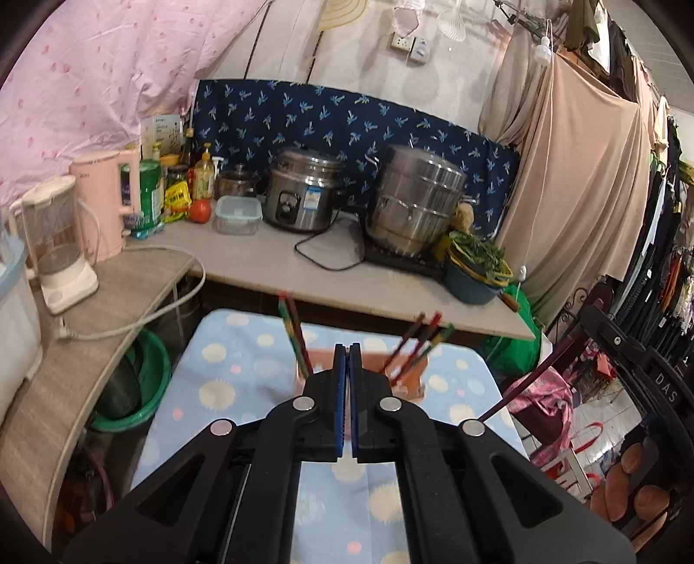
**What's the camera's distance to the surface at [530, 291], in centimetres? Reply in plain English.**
Looks like 120 centimeters.

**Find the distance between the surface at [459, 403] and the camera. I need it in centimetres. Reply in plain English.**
It's 48 centimeters away.

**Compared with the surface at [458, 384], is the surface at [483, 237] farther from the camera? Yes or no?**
Yes.

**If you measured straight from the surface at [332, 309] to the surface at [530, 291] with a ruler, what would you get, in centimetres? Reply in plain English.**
Somewhere around 116 centimeters.

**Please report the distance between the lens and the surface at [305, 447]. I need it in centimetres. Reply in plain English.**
It's roughly 6 centimeters from the lens.

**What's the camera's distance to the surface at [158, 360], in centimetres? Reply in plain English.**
Roughly 56 centimeters.

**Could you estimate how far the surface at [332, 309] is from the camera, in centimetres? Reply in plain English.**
I'd say 66 centimeters.

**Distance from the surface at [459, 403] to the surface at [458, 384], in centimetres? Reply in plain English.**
About 6 centimeters apart.

